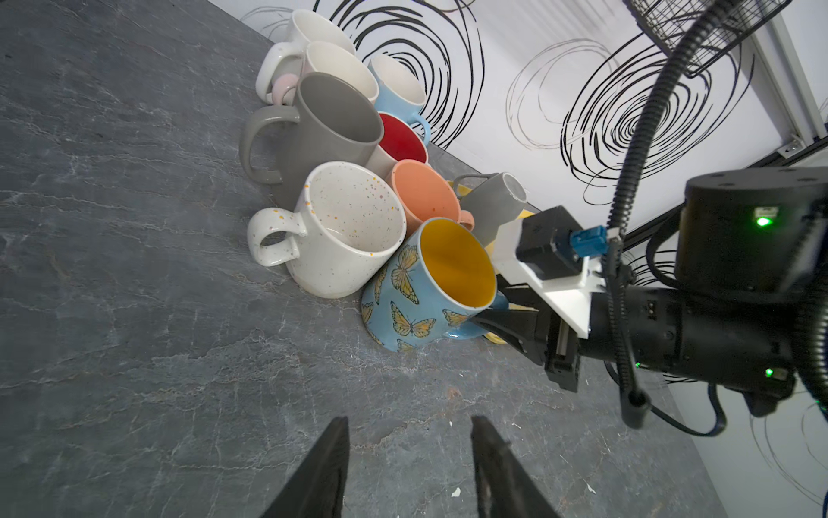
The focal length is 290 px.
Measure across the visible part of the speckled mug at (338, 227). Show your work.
Physical size ≈ 11.4 cm
Edges: (287, 267), (390, 188)
Size in pixels = √((390 − 287)² + (267 − 188)²) = 130 px
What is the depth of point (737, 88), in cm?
53.5
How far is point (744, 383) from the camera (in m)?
0.170
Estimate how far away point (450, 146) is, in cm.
62.6
